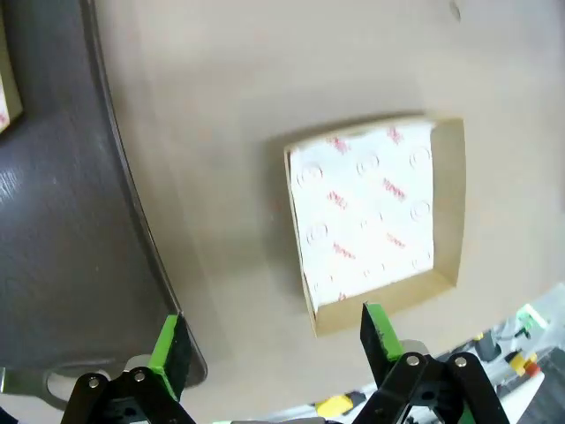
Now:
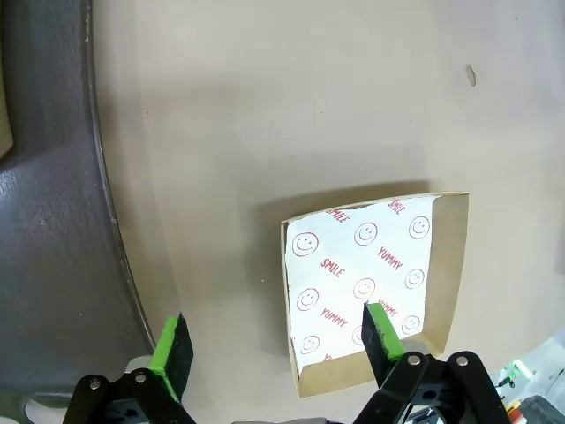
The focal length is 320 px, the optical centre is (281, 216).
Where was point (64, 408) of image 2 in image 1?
hidden
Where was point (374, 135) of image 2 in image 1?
[366, 70]
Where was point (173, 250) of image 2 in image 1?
[183, 192]
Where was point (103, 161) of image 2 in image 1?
[111, 114]
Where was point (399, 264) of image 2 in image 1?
[403, 196]
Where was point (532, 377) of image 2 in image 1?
[547, 327]
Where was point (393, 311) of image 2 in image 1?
[401, 244]
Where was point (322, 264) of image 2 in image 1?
[328, 196]
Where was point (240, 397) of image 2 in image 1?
[259, 344]
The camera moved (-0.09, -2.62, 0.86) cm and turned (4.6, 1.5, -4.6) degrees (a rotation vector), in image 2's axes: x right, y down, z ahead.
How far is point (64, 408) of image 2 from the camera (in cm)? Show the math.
In image 1: hidden, so can't triangulate
Depth by eye: about 21.1 cm
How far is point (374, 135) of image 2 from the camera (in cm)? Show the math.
In image 1: (366, 70)
Lens distortion: too large to triangulate
Depth by eye: about 19.8 cm
